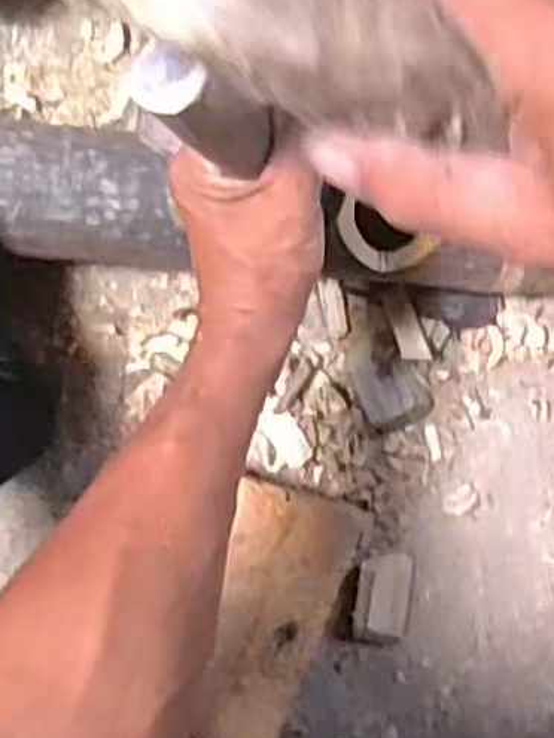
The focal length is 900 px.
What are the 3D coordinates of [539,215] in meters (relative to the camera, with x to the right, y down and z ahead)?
(0.067, -0.039, 0.224)

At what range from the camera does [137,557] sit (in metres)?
0.360

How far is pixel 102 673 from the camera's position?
0.334 meters

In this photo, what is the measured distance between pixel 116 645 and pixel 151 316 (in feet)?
0.984

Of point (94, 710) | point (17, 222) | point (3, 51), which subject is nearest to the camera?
point (94, 710)

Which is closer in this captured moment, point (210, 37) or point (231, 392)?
point (210, 37)

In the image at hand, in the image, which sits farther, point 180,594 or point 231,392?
point 231,392

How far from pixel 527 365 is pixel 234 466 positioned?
0.315 m

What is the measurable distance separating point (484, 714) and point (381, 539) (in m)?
0.143

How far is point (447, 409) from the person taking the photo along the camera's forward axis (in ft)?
2.088

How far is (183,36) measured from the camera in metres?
0.230

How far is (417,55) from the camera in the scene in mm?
222

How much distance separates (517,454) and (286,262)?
0.988ft

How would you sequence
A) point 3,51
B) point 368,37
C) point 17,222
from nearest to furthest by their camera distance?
point 368,37
point 17,222
point 3,51

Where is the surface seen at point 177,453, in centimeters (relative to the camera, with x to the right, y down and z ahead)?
(-4.0, 3.3, 38.6)

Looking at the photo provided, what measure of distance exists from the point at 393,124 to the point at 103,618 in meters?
0.210

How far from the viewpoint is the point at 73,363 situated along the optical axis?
604mm

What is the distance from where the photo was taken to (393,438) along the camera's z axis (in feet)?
2.066

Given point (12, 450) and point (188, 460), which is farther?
point (12, 450)

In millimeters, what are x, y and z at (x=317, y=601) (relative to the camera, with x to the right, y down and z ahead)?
(27, 145, 592)

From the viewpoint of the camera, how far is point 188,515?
376 mm

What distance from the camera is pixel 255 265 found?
0.424 meters

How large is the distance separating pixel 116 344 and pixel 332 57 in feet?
1.328
